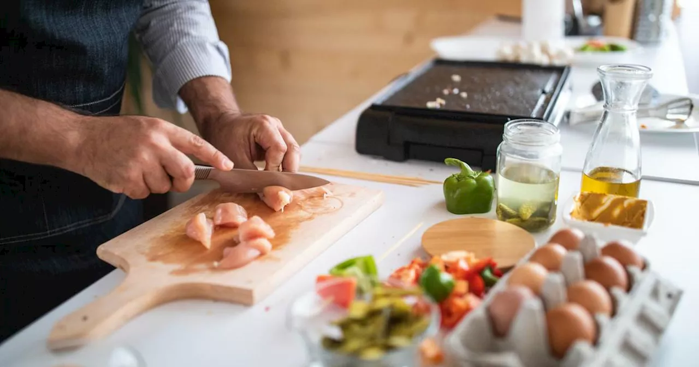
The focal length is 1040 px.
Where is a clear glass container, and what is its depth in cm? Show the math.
Pixel: (324, 324)
Endpoints: (286, 321), (433, 336)
Apparent size = √((433 - 286)² + (336 - 321)²) = 148 px
Actual size ≈ 16.3 cm
Depth = focal length × actual size / apparent size = 1040 × 16.3 / 148 = 114.5 cm
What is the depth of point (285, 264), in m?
1.378
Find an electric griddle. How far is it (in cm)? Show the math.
Pixel: (460, 109)
Endpoints: (357, 134), (569, 84)
Apparent size = √((569 - 357)² + (134 - 84)²) = 218 px
Actual size ≈ 37.3 cm
Depth = focal length × actual size / apparent size = 1040 × 37.3 / 218 = 177.9 cm
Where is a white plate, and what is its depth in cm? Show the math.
Pixel: (493, 44)
Endpoints: (430, 44), (638, 50)
Apparent size = √((638 - 430)² + (50 - 44)²) = 208 px
Actual size ≈ 47.6 cm
Depth = focal length × actual size / apparent size = 1040 × 47.6 / 208 = 238.0 cm
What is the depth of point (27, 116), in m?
1.491
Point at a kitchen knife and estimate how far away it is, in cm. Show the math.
Pixel: (256, 179)
Endpoints: (194, 175), (329, 182)
Apparent size = √((329 - 194)² + (182 - 175)²) = 135 px
Actual size ≈ 20.3 cm
Depth = focal length × actual size / apparent size = 1040 × 20.3 / 135 = 156.4 cm
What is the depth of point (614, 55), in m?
2.317
